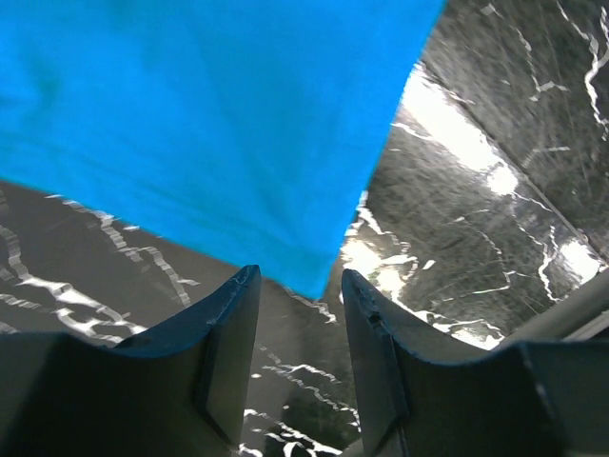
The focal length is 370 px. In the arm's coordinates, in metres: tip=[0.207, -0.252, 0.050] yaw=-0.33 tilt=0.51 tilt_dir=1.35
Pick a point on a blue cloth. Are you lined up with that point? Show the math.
Blue cloth: at (223, 124)
Spot straight below the gripper: (306, 244)
Offset right in the picture ≈ -0.038 m
Offset up in the picture ≈ 0.057 m
Picture right, in the arm's axes = (cos(yaw), sin(yaw)) = (cos(-0.33), sin(-0.33)) = (0.946, -0.324)
Picture up, in the arm's axes = (-sin(yaw), cos(yaw)) = (0.324, 0.946)
Move = offset right × picture right + offset up × picture up = -0.038 × (0.946, -0.324) + 0.057 × (0.324, 0.946) = (-0.017, 0.066) m
Target = tip + move = (0.207, -0.252) + (-0.017, 0.066) = (0.190, -0.186) m
Distance to move = √((-0.017)² + 0.066²) = 0.068 m
Lined up (within 0.02 m)? 0.068 ≥ 0.02, so no
